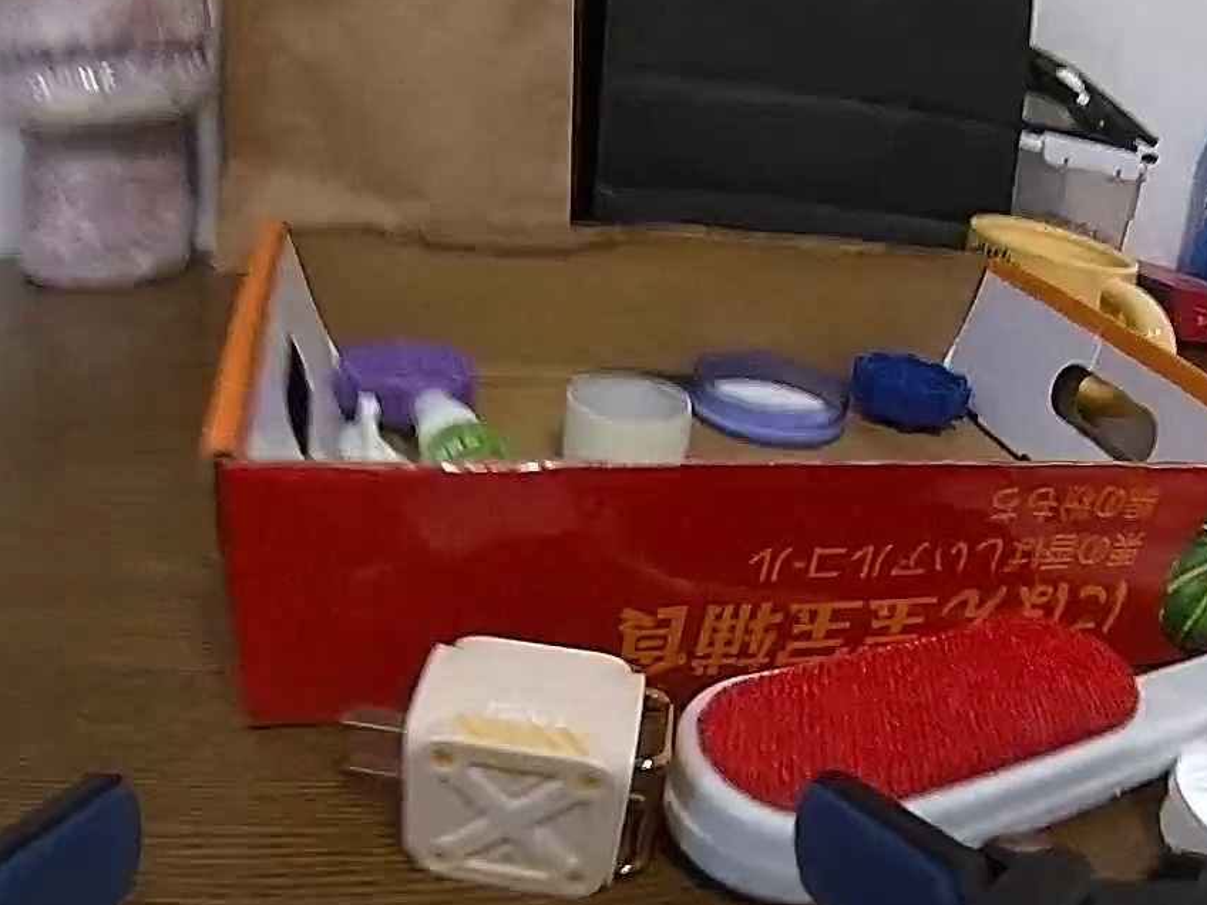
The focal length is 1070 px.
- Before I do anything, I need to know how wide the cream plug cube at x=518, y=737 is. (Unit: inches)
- 1.6 in
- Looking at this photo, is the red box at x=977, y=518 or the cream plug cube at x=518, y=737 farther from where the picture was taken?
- the red box
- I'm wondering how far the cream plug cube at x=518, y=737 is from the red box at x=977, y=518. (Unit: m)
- 0.129 m
